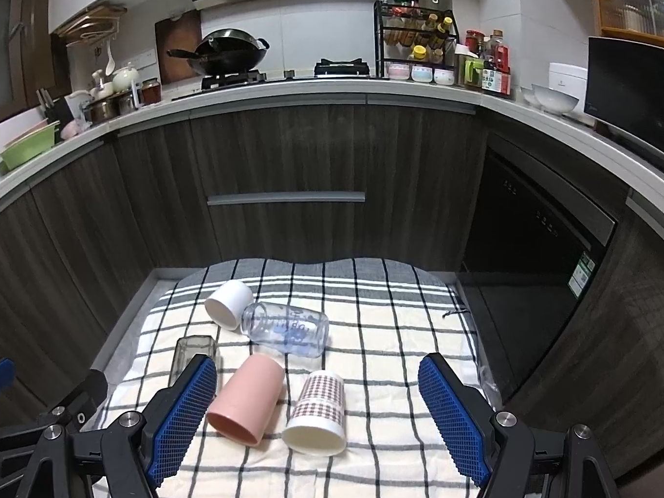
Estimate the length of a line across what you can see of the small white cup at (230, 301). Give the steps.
Real size ~ 8.2 cm
Endpoints: (216, 323), (243, 282)
Size in the image = sqrt((243 - 216)**2 + (323 - 282)**2) = 49 px
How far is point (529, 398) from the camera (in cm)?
54.4
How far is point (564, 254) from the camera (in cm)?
45.4
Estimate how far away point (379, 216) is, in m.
1.038
